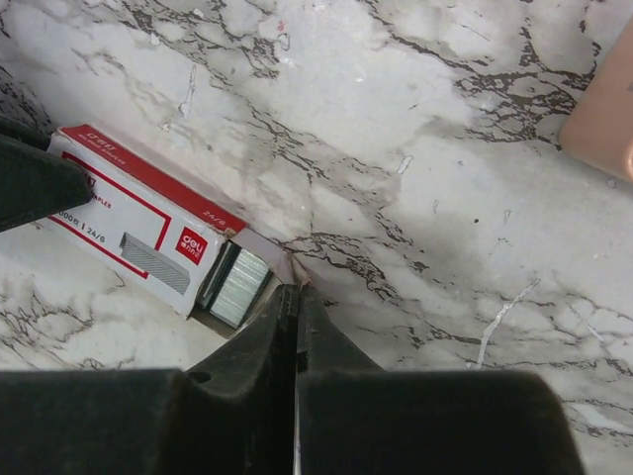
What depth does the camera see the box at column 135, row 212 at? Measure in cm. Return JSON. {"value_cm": 14}
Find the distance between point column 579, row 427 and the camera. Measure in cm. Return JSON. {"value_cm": 15}
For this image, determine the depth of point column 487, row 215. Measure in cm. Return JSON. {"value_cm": 13}
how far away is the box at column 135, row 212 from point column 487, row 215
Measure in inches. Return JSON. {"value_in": 4}
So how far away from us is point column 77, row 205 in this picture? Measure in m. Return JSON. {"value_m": 0.14}
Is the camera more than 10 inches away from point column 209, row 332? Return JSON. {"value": false}
